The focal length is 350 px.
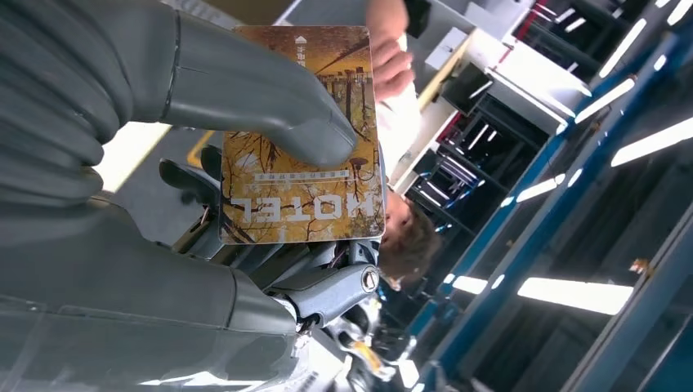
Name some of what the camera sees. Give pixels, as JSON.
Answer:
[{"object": "key card", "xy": [301, 200]}]

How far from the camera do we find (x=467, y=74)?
115.06 inches

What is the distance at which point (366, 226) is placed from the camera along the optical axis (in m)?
0.125

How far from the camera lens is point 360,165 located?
127 mm
